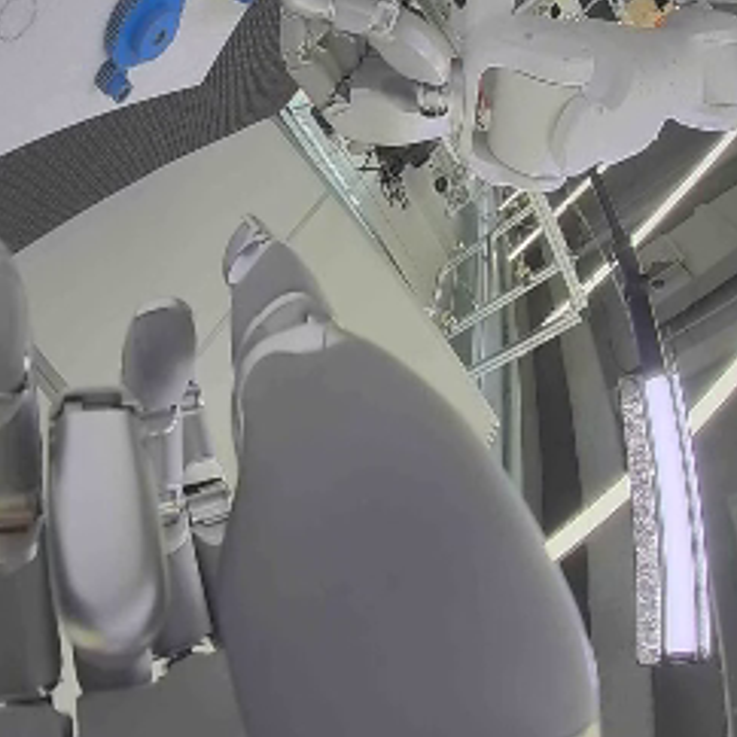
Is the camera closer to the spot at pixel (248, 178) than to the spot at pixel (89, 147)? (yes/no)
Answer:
No.
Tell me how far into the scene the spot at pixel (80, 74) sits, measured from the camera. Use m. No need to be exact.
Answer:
The camera is 0.21 meters from the spot at pixel (80, 74).
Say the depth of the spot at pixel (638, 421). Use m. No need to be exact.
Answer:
That's 0.62 meters.
